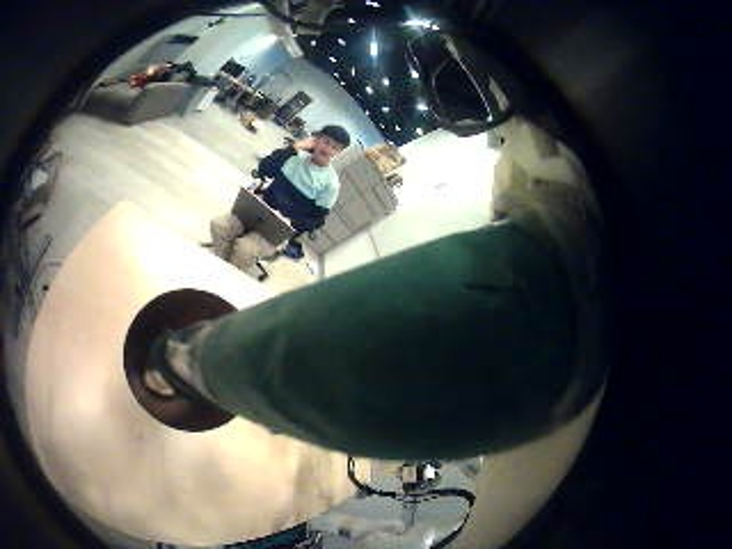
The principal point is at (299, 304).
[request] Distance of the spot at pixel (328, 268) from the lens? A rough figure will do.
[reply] about 91 inches
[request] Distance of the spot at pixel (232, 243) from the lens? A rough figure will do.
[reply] about 33 inches
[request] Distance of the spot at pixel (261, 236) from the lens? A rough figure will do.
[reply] about 34 inches
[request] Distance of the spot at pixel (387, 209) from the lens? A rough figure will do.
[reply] about 71 inches
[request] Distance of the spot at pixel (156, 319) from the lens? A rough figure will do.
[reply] about 4 inches
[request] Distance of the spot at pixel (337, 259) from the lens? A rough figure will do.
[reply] about 89 inches
